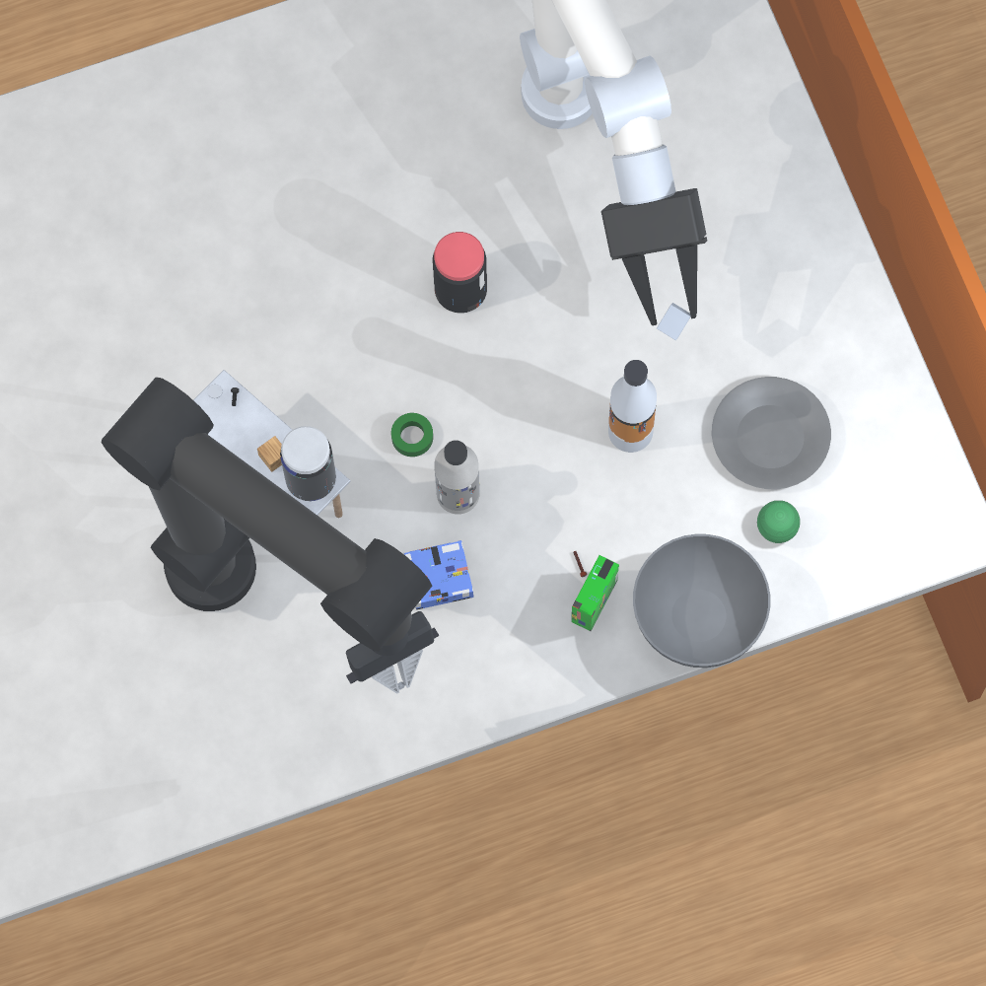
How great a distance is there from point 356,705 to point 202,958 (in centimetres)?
82.3

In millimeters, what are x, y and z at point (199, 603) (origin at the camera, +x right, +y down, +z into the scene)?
(-384, 145, 4391)

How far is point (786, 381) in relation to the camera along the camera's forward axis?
4495 mm

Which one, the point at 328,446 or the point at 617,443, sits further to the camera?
the point at 617,443

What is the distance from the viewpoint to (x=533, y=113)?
461.9 centimetres

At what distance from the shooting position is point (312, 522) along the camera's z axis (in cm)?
396.7

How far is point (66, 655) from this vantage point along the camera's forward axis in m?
4.404

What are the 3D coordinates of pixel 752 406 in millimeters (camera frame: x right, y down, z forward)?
(348, -116, 4499)

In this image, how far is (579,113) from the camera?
460.7 centimetres

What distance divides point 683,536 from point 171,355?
0.744 m

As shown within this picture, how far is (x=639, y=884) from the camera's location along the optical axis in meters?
5.066

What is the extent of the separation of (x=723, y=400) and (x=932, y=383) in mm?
285

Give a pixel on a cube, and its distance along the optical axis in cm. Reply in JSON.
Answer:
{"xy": [270, 454], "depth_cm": 428.6}

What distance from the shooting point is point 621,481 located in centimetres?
447.3

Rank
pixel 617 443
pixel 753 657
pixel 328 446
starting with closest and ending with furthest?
pixel 328 446 → pixel 617 443 → pixel 753 657

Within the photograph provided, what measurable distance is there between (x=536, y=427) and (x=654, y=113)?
46.3 centimetres

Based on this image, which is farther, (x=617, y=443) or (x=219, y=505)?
(x=617, y=443)

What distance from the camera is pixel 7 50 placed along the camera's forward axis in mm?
5517
